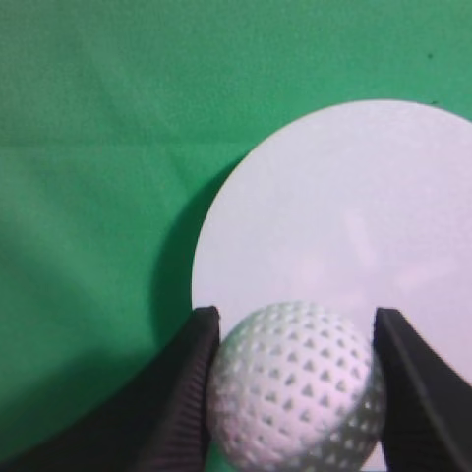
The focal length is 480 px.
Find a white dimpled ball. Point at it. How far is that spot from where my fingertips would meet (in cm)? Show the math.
Where the fingertips would meet: pixel (300, 346), depth ≈ 12.0 cm
White dimpled ball: pixel (296, 403), depth ≈ 8.9 cm
Ahead = object depth - fingertip depth = 8.9 - 12.0 = -3.1 cm
Right of the fingertips ≈ -0.1 cm
Down from the fingertips ≈ 0.2 cm
Straight-line distance = √(ahead² + right² + down²) = √((-3.1)² + (-0.1)² + 0.2²) = 3.1 cm
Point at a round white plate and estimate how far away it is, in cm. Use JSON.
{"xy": [375, 204], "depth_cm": 15.9}
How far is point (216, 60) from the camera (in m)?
0.17
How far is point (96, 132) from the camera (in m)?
0.18
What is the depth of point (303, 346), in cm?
9.4
